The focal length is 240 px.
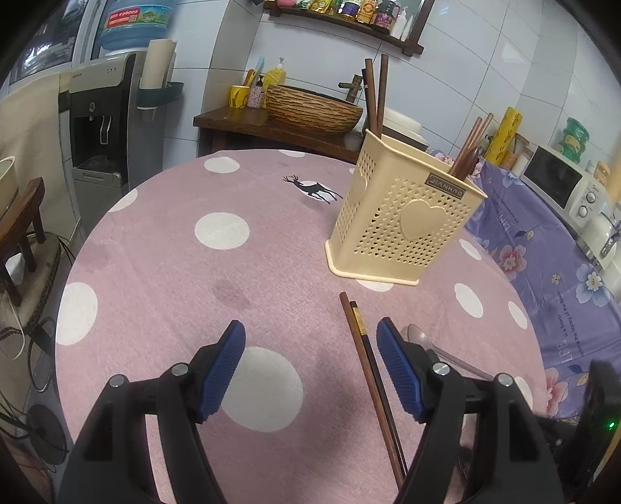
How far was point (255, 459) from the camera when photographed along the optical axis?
0.12m

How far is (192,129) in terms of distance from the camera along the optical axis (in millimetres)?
735

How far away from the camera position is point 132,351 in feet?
0.47

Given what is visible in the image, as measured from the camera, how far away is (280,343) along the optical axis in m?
0.20

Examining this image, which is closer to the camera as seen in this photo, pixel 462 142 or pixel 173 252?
pixel 173 252

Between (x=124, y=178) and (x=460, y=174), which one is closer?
(x=460, y=174)

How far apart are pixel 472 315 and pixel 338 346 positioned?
0.24 meters

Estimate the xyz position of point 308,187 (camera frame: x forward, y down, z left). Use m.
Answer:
(0.421, -0.134, 0.004)

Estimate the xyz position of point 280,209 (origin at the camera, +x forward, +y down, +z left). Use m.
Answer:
(0.342, -0.075, 0.045)

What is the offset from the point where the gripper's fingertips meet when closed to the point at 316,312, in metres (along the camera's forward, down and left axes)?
(0.099, 0.016, -0.006)

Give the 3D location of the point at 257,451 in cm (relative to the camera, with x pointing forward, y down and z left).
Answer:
(12.4, 13.3, 3.7)

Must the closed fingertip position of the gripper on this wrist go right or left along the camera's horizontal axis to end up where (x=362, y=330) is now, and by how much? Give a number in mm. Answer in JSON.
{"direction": "right", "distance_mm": 51}

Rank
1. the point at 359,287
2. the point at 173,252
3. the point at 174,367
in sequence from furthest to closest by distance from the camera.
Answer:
the point at 359,287 → the point at 173,252 → the point at 174,367

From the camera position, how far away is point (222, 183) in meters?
0.35

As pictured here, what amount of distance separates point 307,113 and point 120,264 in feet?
2.38

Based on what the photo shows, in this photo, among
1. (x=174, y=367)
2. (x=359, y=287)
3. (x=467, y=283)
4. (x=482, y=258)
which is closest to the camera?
(x=174, y=367)

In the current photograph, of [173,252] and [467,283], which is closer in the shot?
[173,252]

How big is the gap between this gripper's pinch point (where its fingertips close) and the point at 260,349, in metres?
0.08

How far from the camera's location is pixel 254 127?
2.260 ft

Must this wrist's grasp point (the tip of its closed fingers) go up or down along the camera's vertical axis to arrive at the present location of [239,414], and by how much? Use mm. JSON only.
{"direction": "down", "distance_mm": 77}

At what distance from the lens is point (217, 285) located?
0.712 feet

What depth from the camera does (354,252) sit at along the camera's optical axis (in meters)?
0.26

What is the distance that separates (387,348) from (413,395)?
3.5 cm

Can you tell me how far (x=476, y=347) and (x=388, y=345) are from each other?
255mm

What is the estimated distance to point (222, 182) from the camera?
14.00 inches

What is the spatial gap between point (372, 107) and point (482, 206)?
93.9 cm

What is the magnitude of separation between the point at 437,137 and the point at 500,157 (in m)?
0.38
